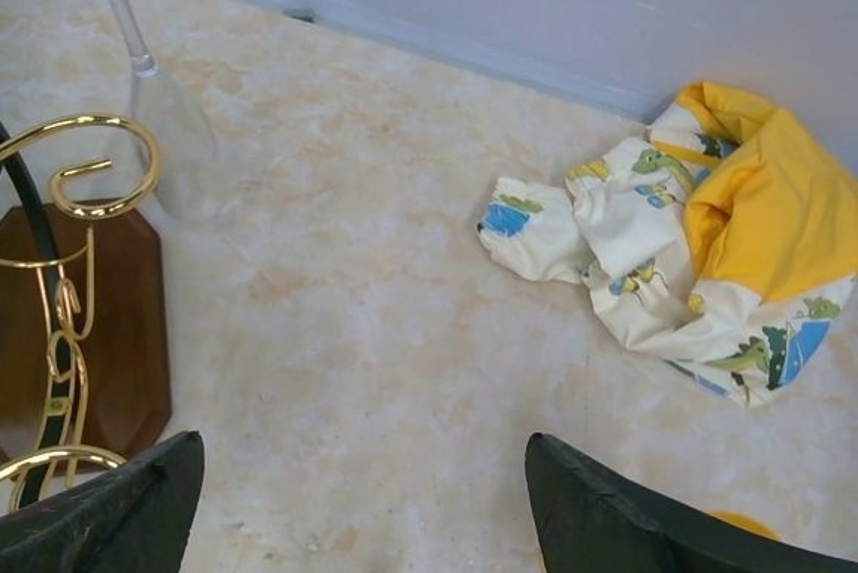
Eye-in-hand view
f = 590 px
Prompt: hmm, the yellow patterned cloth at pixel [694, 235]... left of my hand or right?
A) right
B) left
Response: A

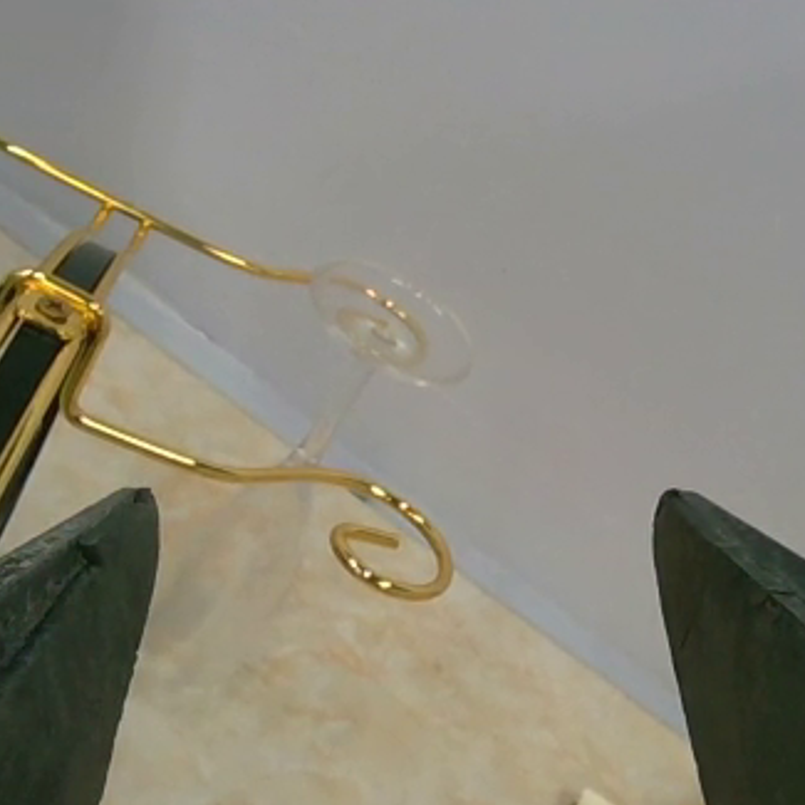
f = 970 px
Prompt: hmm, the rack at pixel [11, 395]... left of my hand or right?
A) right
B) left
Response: B

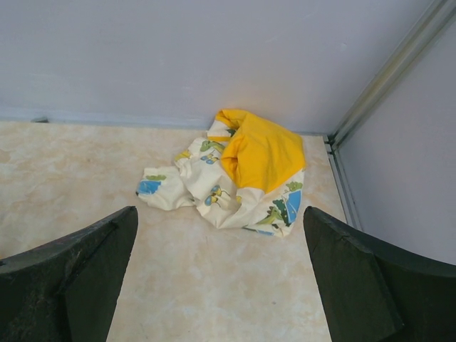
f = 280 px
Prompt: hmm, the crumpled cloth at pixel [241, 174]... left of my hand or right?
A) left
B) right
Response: B

